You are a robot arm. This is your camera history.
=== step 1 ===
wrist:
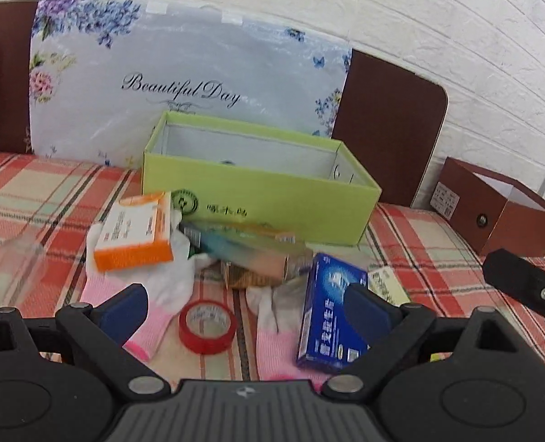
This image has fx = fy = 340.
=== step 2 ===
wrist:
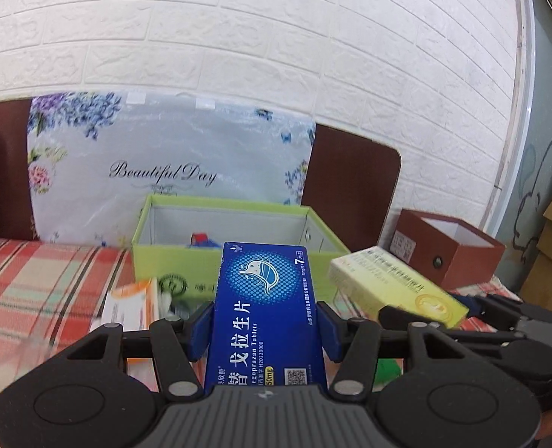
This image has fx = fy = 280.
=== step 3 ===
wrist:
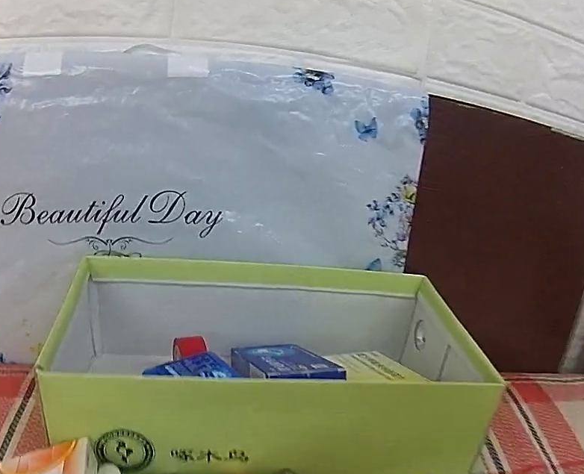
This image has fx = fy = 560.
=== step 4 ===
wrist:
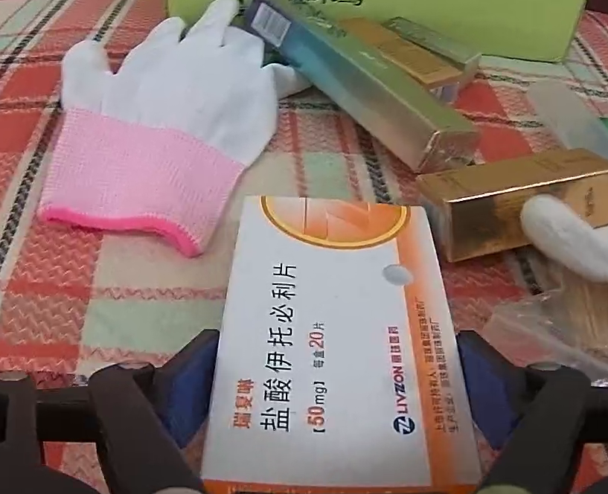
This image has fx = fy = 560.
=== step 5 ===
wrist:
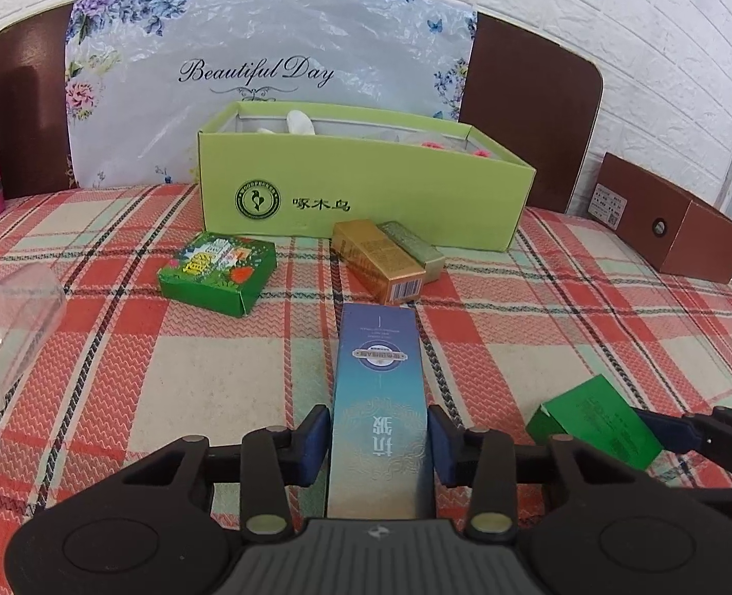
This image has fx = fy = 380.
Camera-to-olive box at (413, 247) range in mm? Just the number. 283
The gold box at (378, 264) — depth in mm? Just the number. 252
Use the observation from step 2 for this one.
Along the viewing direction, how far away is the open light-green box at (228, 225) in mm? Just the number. 467
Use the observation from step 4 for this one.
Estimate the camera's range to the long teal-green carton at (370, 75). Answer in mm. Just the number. 241
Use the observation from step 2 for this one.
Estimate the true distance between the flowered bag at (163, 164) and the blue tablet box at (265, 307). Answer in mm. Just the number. 340
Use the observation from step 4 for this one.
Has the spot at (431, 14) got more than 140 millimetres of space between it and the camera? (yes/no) yes
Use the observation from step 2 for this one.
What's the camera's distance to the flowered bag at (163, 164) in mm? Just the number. 403
